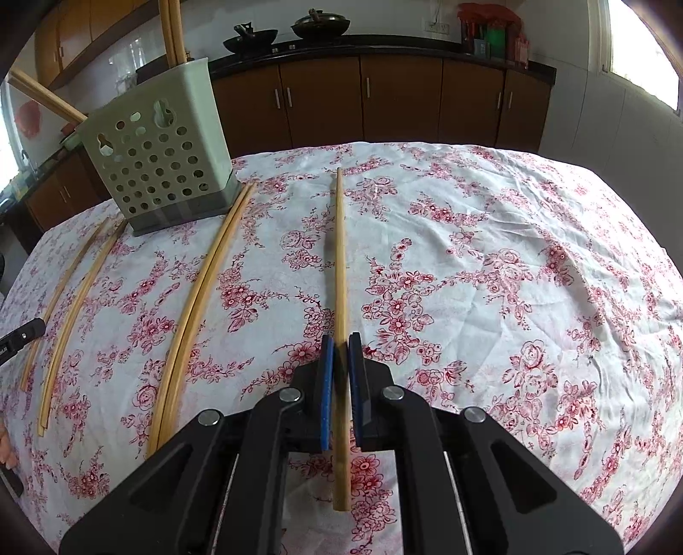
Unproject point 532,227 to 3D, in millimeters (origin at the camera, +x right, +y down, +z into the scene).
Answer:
(166, -43, 181)

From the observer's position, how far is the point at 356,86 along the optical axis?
103.7 cm

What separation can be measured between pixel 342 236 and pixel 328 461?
14.4cm

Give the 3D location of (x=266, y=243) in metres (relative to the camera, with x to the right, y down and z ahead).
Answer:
(-0.056, -0.026, 0.192)

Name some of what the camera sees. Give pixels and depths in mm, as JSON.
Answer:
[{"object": "perforated grey-green plastic holder", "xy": [158, 158], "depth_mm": 169}]

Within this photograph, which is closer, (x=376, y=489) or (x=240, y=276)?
(x=376, y=489)

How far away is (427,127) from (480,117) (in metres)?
0.34

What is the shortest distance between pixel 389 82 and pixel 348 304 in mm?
1321

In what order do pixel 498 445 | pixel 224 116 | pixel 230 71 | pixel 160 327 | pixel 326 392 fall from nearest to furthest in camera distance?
pixel 498 445 < pixel 326 392 < pixel 160 327 < pixel 230 71 < pixel 224 116

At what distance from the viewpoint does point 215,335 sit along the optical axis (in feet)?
0.46

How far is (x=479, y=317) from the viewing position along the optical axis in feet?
0.45

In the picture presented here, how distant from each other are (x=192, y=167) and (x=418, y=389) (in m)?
0.23

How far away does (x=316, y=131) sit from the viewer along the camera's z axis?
3.985 feet

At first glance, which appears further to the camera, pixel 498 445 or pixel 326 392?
pixel 326 392

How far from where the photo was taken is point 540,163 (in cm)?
29.3

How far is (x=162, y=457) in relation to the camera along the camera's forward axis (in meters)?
0.05

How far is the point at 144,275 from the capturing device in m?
0.18

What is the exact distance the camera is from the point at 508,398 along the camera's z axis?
0.10 meters
